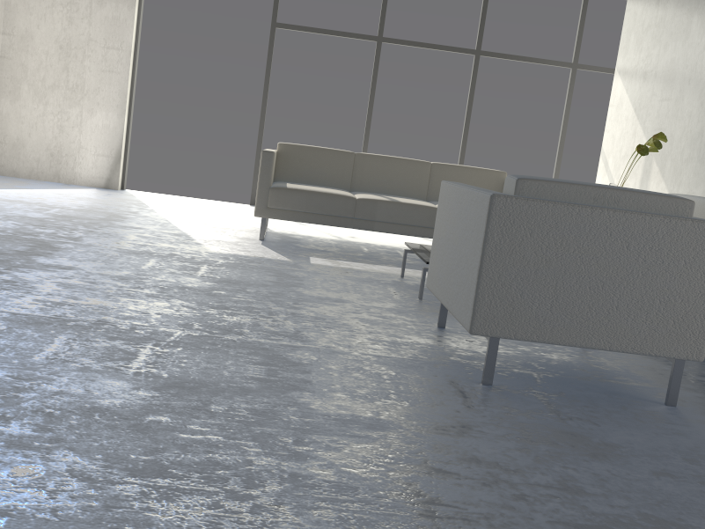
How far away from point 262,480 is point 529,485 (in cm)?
59

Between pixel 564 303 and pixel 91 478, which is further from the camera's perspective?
pixel 564 303

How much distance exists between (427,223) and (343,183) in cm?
83

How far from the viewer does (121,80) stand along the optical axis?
283 inches

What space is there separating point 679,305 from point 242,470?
153 centimetres

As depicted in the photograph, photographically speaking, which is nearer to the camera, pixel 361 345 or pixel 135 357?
pixel 135 357

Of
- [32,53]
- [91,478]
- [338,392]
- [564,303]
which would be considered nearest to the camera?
[91,478]

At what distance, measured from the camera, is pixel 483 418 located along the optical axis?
214 cm

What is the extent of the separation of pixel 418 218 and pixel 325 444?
3.50m

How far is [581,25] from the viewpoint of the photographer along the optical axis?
7591mm

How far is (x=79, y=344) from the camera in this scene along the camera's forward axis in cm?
228

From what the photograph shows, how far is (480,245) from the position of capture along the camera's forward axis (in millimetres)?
2413

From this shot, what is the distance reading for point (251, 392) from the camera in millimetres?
2076

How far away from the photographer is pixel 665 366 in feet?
10.1

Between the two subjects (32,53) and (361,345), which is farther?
(32,53)

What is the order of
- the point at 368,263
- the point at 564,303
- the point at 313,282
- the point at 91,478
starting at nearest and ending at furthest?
the point at 91,478 < the point at 564,303 < the point at 313,282 < the point at 368,263

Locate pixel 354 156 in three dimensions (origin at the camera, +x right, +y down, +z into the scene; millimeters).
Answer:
(12, -791, 5691)

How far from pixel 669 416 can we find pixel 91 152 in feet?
20.1

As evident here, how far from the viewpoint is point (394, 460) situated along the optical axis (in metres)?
1.75

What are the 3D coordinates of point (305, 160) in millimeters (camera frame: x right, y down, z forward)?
(-340, -756, 5655)

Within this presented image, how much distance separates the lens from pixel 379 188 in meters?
5.73

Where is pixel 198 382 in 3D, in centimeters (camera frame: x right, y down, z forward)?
(-41, 32, 209)

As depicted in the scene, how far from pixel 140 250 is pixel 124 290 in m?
1.04
